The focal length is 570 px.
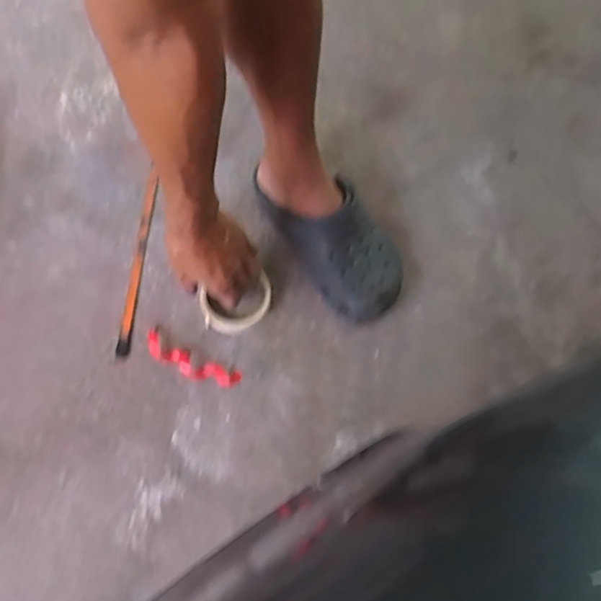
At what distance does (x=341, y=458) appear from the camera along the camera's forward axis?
670 millimetres

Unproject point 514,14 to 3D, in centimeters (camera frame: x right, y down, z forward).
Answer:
(38.3, -51.0, 102.0)

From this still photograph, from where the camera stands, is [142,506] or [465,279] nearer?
[142,506]

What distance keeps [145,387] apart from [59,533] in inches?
7.54

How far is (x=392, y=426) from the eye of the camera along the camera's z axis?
67.2cm

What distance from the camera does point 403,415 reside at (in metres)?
0.680

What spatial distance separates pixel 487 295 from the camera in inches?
29.96

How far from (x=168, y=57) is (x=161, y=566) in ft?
1.743

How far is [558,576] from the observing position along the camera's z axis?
44.9 centimetres

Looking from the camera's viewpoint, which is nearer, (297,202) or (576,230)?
(297,202)

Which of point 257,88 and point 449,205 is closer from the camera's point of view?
point 257,88

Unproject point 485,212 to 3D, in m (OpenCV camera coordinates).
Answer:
(0.271, -0.128, 0.826)

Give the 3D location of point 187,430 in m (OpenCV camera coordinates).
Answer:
(-0.140, 0.161, 0.696)

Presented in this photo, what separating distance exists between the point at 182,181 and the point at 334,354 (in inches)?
12.76

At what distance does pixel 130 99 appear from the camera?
0.439 meters

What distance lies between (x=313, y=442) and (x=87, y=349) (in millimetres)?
313

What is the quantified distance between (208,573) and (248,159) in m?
0.564

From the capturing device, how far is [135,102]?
0.438m

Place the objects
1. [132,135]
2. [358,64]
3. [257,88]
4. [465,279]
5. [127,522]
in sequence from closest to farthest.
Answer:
[257,88] → [127,522] → [465,279] → [132,135] → [358,64]

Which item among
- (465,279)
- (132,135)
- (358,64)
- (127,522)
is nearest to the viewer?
(127,522)

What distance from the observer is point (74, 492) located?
671 mm

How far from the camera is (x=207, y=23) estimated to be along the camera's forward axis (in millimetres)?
371

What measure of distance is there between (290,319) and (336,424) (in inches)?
5.86
